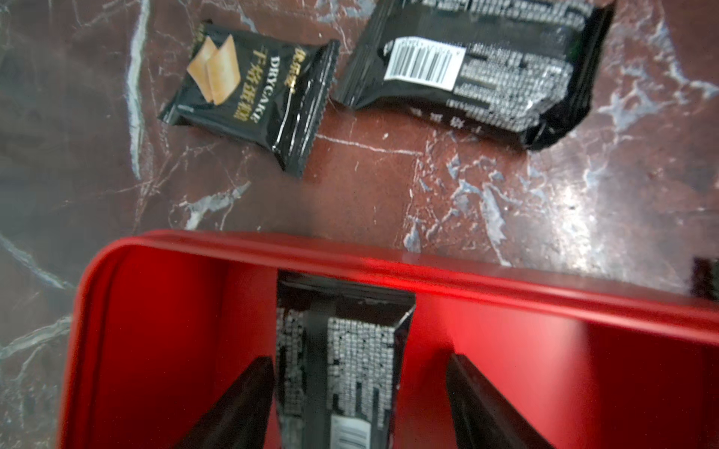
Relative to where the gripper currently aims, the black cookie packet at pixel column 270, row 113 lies 3.7 centimeters to the left and 7.9 centimeters up.
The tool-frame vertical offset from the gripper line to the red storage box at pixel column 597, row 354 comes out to 1.0 centimeters up.
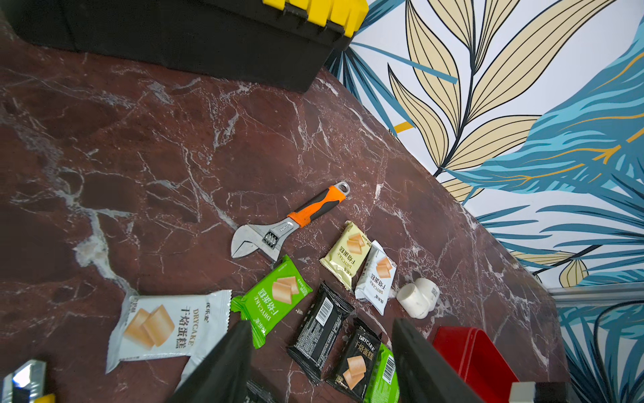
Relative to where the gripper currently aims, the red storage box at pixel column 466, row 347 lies 20.1 centimeters to the right and 22.3 centimeters down.
